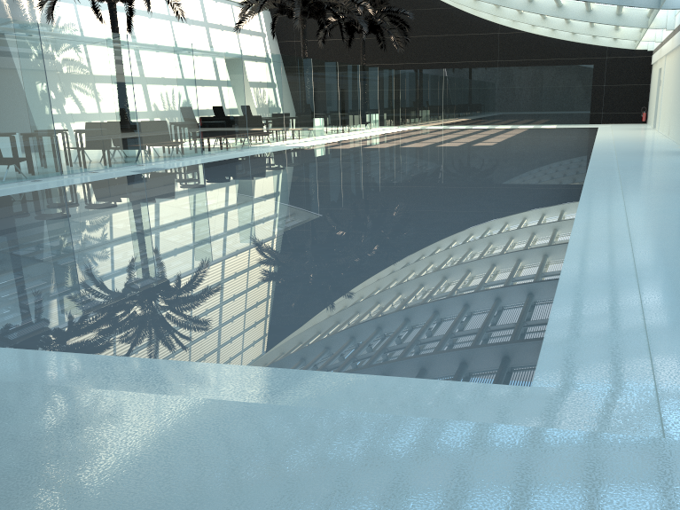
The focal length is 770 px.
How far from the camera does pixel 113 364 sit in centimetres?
410

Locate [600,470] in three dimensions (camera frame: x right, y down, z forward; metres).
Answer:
(0.92, 0.75, 2.60)

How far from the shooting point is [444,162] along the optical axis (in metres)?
17.3

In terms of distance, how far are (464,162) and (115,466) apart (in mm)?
15060

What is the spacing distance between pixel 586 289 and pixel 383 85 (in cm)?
3276

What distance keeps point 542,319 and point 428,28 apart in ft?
124

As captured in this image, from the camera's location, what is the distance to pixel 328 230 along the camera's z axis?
8433 millimetres

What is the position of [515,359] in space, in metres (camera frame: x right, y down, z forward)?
(0.92, 0.54, 3.97)

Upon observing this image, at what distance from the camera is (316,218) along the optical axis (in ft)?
30.6

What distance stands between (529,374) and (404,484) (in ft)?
4.58

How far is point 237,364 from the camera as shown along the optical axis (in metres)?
4.04

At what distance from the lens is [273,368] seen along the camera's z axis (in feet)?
13.0

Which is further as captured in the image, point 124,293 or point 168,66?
point 168,66

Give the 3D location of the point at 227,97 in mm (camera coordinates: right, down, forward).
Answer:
(-3015, -4177, 22159)

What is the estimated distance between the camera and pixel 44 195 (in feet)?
41.1

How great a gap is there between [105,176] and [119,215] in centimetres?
578

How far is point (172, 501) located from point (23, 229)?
7283 millimetres

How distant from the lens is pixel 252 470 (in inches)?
107

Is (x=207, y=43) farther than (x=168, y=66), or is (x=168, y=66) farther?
(x=207, y=43)

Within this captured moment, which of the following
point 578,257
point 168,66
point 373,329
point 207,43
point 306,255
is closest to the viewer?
point 373,329

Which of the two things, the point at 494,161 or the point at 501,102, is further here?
the point at 501,102

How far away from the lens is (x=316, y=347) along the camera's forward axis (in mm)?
4304

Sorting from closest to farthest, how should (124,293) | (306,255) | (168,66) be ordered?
(124,293), (306,255), (168,66)
